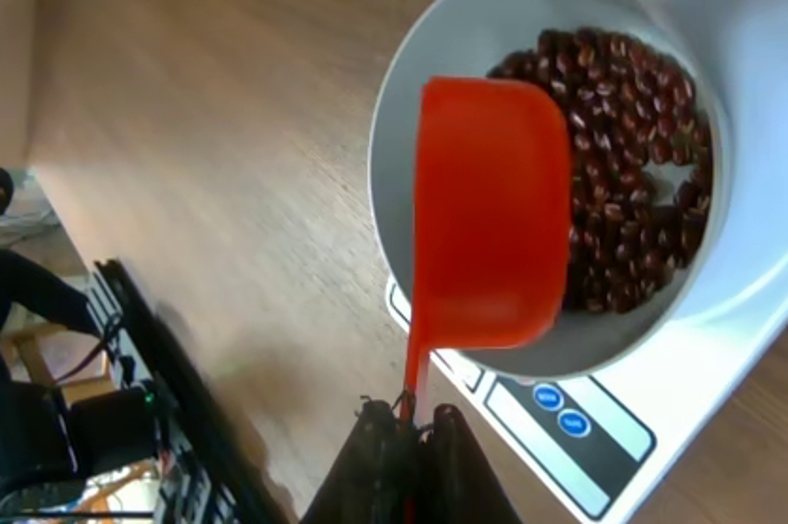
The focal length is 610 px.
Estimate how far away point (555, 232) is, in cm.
10.2
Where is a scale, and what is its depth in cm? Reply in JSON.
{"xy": [770, 2], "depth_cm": 16.6}
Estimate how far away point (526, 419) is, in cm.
26.1
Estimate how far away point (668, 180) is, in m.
0.185
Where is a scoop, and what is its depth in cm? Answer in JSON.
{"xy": [492, 147], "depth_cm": 10.2}
